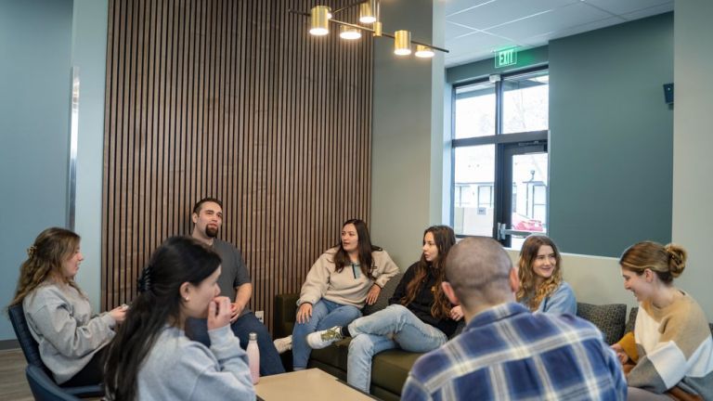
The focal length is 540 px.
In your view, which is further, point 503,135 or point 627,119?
point 503,135

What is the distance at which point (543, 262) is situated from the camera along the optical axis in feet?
11.2

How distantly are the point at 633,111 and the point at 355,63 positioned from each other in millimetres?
3263

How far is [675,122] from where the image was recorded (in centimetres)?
345

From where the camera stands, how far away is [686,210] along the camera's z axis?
336 cm

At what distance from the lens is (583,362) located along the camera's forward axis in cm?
132

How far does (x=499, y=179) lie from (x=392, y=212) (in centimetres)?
306

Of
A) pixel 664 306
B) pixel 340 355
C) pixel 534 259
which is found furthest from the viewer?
pixel 340 355

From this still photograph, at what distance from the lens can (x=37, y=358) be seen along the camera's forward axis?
9.70 ft

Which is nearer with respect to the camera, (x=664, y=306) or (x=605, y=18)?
(x=664, y=306)

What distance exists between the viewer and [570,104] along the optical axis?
268 inches

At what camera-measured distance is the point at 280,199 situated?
5.04 metres

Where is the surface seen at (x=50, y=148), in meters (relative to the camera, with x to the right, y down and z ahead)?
(-3.24, -0.56, 5.70)

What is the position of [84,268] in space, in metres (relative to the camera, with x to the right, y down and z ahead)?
(-2.04, 0.51, 4.03)

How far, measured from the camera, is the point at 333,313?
4.41m

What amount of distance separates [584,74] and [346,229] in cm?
388

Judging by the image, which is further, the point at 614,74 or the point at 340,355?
the point at 614,74

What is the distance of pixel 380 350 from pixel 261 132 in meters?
2.25

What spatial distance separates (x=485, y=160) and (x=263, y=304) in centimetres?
456

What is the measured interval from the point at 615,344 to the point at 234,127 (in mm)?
3397

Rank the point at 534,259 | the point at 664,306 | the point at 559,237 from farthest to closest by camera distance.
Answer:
the point at 559,237 → the point at 534,259 → the point at 664,306

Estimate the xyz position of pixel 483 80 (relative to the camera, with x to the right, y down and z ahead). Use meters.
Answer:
(1.93, -1.83, 8.20)

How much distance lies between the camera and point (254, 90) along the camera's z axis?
192 inches
